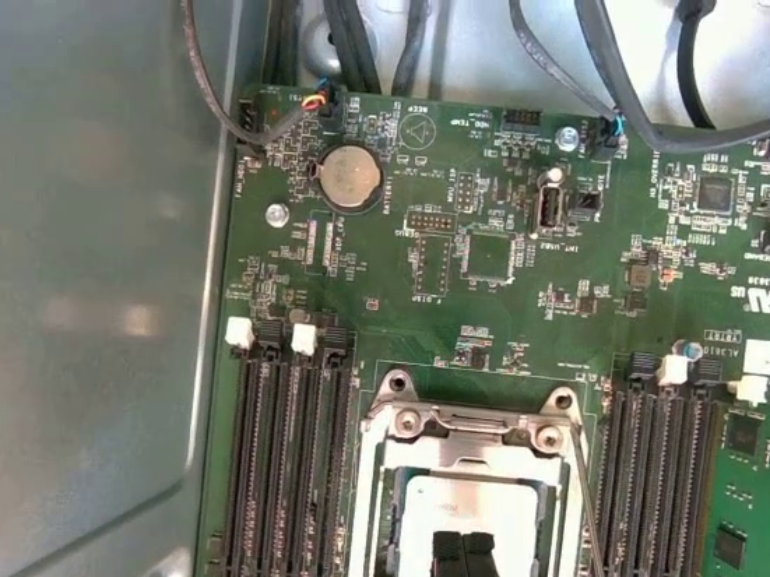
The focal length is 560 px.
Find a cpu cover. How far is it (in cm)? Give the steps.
Pixel: (466, 442)
Endpoints: (355, 485), (583, 505)
Size in the image = √((583 − 355)² + (505 − 485)²) = 229 px
Actual size ≈ 7.7 cm
Depth = focal length × actual size / size in the image = 560 × 7.7 / 229 = 18.8 cm
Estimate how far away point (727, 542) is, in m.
0.17
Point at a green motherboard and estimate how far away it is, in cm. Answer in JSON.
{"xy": [478, 253], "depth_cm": 18.7}
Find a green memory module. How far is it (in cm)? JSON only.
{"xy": [744, 516], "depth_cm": 16.4}
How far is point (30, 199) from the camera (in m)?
0.10
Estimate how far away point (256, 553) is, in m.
0.19
